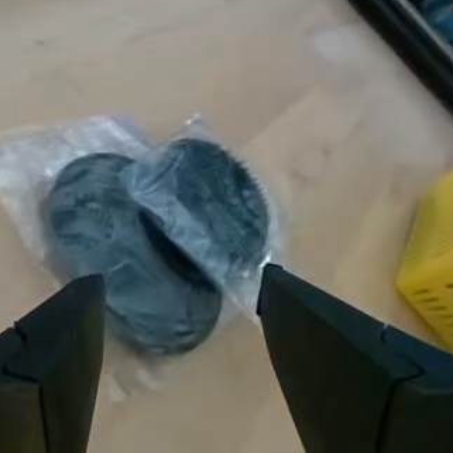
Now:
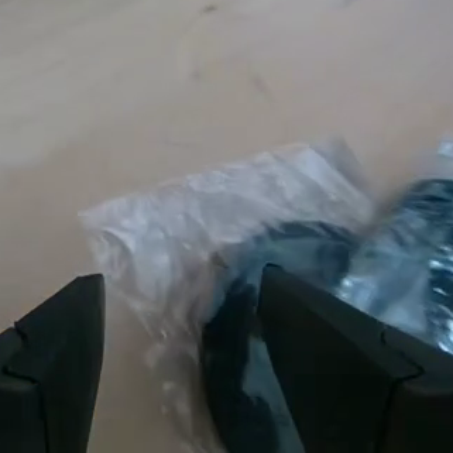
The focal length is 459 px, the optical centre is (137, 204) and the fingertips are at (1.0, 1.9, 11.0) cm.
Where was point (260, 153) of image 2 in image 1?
[77, 118]
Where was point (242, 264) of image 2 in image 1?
[71, 173]
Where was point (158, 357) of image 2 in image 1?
[30, 237]
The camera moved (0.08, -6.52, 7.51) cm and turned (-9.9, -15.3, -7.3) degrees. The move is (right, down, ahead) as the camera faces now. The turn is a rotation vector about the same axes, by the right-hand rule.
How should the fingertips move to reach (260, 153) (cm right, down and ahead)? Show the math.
Match in image 1: (77, 118)
Lens distortion: small
Corrected for the turn = (77, 118) rotated by (9.9, 15.3, 7.3) degrees = (218, 32)
Disparity in y = 32 - 153 = -121 px
Pixels from centre = 32 - 204 = -172 px
Depth = (focal length × move down - pixels from centre × move ahead) / disparity = (459 × (-6.52) - (-172) × 7.51) / (-121) = (-2992.68 - (-1291.72)) / (-121) = -1700.96 / (-121) = 14.1 cm
Right of the camera = (x - centre x) × depth / focal length = (260 - 137) × 14.1 / 459 = 3.8 cm
Down from the camera = (y - centre y) × depth / focal length = (153 - 204) × 14.1 / 459 = -1.6 cm
From the fingertips = (right, down, depth) - fingertips = (3.8, -1.6, 14.1) - (1.0, 1.9, 11.0) = (2.8, -3.5, 3.1) cm
Between the fingers? no
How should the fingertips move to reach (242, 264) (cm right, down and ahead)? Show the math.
Match in image 1: (71, 173)
Lens distortion: small
Corrected for the turn = (71, 173) rotated by (9.9, 15.3, 7.3) degrees = (204, 91)
Disparity in y = 91 - 264 = -173 px
Pixels from centre = 91 - 204 = -113 px
Depth = (focal length × move down - pixels from centre × move ahead) / disparity = (459 × (-6.52) - (-113) × 7.51) / (-173) = (-2992.68 - (-848.63)) / (-173) = -2144.05 / (-173) = 12.4 cm
Right of the camera = (x - centre x) × depth / focal length = (242 - 137) × 12.4 / 459 = 2.8 cm
Down from the camera = (y - centre y) × depth / focal length = (264 - 204) × 12.4 / 459 = 1.6 cm
From the fingertips = (right, down, depth) - fingertips = (2.8, 1.6, 12.4) - (1.0, 1.9, 11.0) = (1.8, -0.3, 1.4) cm
Between the fingers? maybe
